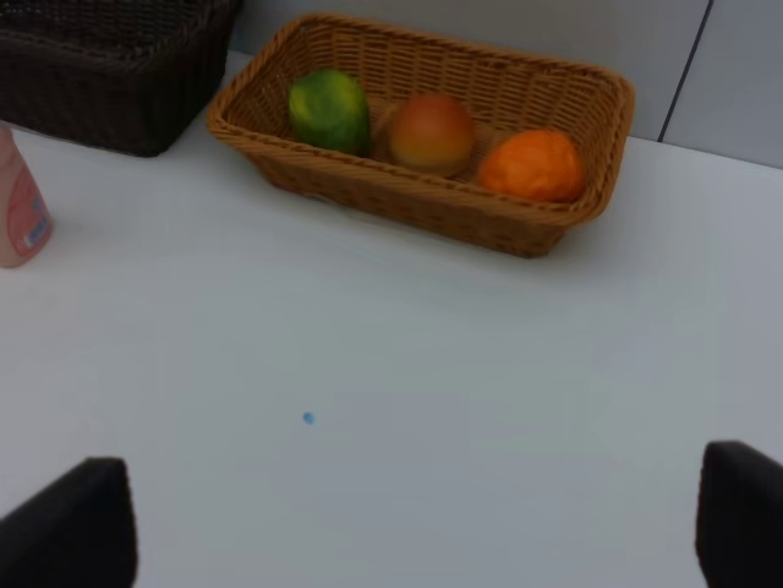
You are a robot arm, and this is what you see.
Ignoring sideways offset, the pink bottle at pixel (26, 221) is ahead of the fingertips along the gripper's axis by 37.9 centimetres.
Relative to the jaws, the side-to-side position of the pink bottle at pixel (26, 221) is 23.2 centimetres left.
